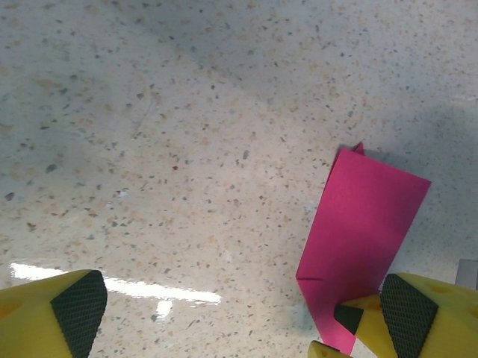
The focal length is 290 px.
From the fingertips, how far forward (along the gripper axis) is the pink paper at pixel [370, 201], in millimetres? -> About 131mm.
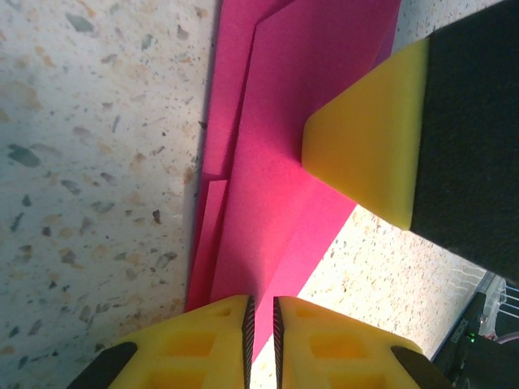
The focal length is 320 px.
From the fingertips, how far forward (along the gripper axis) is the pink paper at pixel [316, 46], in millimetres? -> About 39mm.
